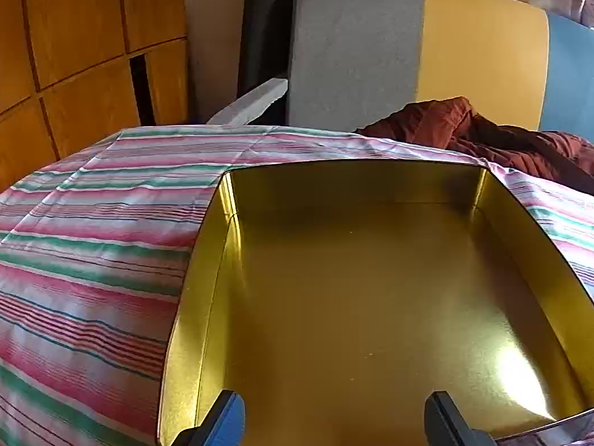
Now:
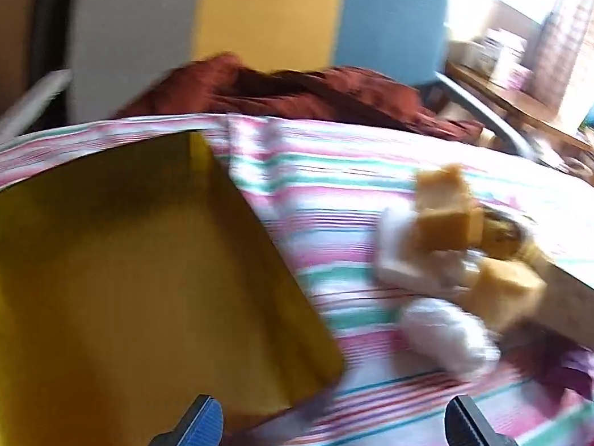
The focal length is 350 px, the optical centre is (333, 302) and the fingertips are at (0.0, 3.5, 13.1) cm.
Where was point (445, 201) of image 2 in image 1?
out of view
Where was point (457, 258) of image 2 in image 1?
out of view
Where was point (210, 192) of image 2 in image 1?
[484, 224]
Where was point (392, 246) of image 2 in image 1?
out of view
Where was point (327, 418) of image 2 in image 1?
[584, 435]
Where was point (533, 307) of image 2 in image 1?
out of view
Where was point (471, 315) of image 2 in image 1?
out of view
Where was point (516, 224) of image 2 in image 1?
out of view
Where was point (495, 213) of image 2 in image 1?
out of view
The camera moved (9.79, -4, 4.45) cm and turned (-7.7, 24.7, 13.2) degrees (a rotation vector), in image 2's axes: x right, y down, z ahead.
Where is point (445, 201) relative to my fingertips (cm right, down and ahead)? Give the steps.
Match in image 1: out of view, so can't triangulate
Depth ≈ 26.7 cm
Right of the camera ≈ 9.2 cm
Down from the camera ≈ -8.3 cm
Offset = (right, down, depth) - fingertips = (9.2, -8.3, 26.7) - (0.0, 3.5, 13.1) = (9.2, -11.8, 13.6) cm
Between the fingers? no
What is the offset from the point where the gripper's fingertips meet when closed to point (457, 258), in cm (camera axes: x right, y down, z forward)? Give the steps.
Match in image 1: out of view, so can't triangulate
Depth ≈ 27.5 cm
Right of the camera ≈ 10.3 cm
Down from the camera ≈ -3.7 cm
Offset = (right, down, depth) - fingertips = (10.3, -3.7, 27.5) - (0.0, 3.5, 13.1) = (10.3, -7.2, 14.4) cm
Between the fingers? no
